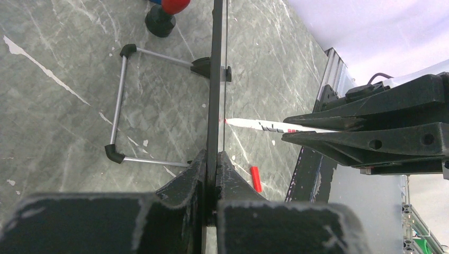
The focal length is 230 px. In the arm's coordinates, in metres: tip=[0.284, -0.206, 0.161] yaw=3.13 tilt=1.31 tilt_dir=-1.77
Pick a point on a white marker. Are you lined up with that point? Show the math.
White marker: pixel (258, 124)
Spot straight below the gripper: (140, 180)
Gap right in the image ≈ 0.066 m
Gap up in the image ≈ 0.046 m
Image right, in the arm's axes = (cos(yaw), sin(yaw)) = (cos(3.13), sin(3.13)) = (-1.000, 0.012)
Image up, in the arm's axes = (-sin(yaw), cos(yaw)) = (-0.012, -1.000)
Move = gap right * image right + gap up * image up = 0.066 * (-1.000, 0.012) + 0.046 * (-0.012, -1.000) = (-0.067, -0.045) m
Goal = tip + move = (0.284, -0.206) + (-0.067, -0.045) = (0.217, -0.251) m
Length of the move = sqrt((-0.067)^2 + (-0.045)^2) = 0.081 m
Lined up (within 0.02 m)? 0.081 >= 0.02, so no
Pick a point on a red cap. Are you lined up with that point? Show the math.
Red cap: pixel (254, 170)
Spot straight below the gripper: (140, 180)
Gap right in the image ≈ 0.182 m
Gap up in the image ≈ 0.033 m
Image right, in the arm's axes = (cos(yaw), sin(yaw)) = (cos(3.13), sin(3.13)) = (-1.000, 0.012)
Image up, in the arm's axes = (-sin(yaw), cos(yaw)) = (-0.012, -1.000)
Move = gap right * image right + gap up * image up = 0.182 * (-1.000, 0.012) + 0.033 * (-0.012, -1.000) = (-0.182, -0.031) m
Goal = tip + move = (0.284, -0.206) + (-0.182, -0.031) = (0.102, -0.237) m
Length of the move = sqrt((-0.182)^2 + (-0.031)^2) = 0.185 m
Lined up (within 0.02 m)? 0.185 >= 0.02, so no
